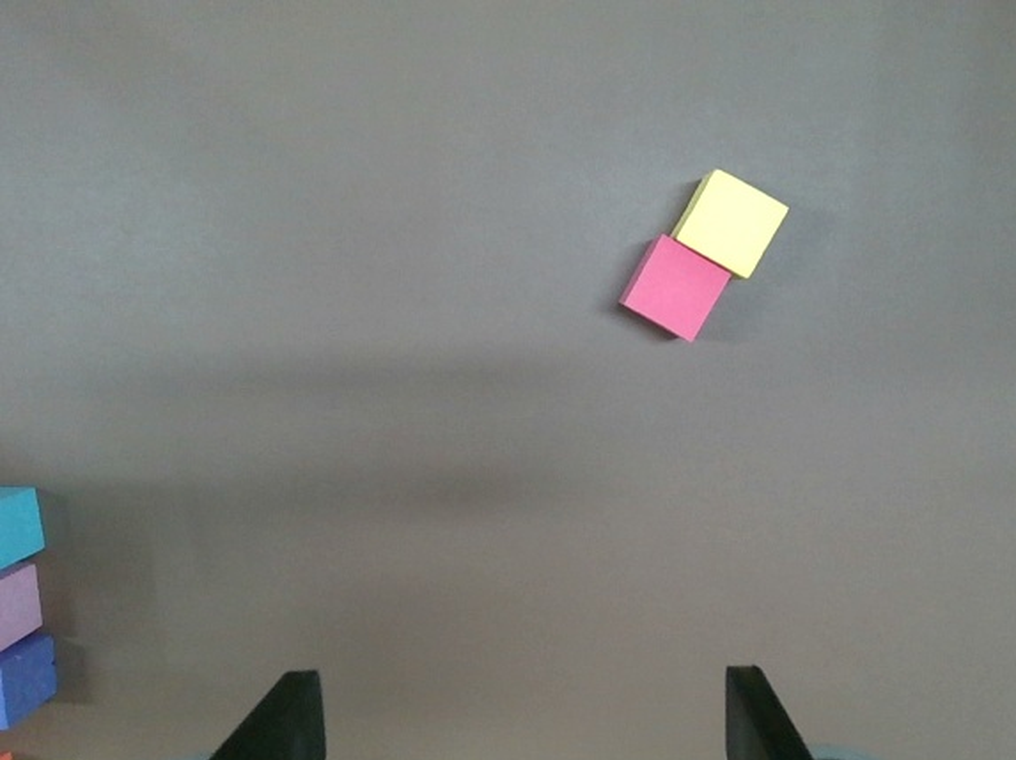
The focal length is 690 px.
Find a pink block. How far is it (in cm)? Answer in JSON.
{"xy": [676, 287], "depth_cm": 51.4}
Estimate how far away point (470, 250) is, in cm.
56.5
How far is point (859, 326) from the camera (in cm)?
57.3
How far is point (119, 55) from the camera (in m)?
0.539
